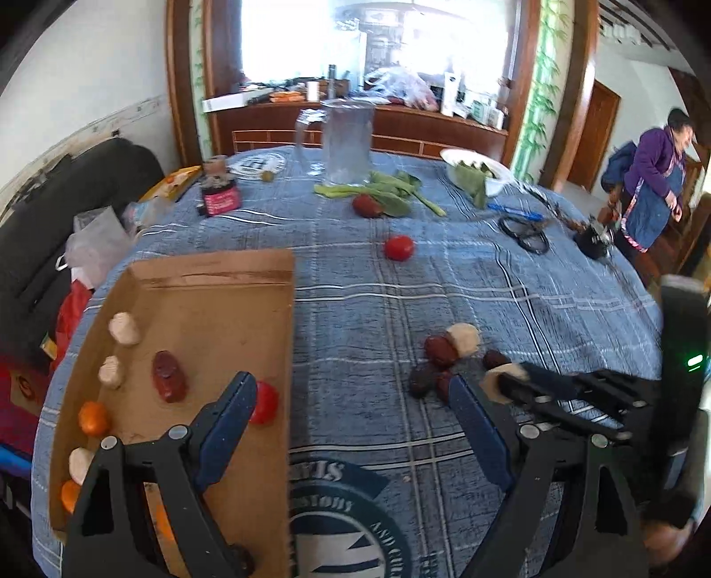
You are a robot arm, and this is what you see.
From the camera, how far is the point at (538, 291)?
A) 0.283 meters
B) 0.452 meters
A) 0.283 meters
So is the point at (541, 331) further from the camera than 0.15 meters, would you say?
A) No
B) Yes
B) Yes
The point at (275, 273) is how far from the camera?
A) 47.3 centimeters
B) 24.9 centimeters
B) 24.9 centimeters
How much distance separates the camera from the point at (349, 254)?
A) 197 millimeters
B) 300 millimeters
B) 300 millimeters
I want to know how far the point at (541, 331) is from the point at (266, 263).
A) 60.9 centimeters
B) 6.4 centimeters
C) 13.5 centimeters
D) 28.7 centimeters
D) 28.7 centimeters
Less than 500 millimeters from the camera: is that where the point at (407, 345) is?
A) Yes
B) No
A) Yes
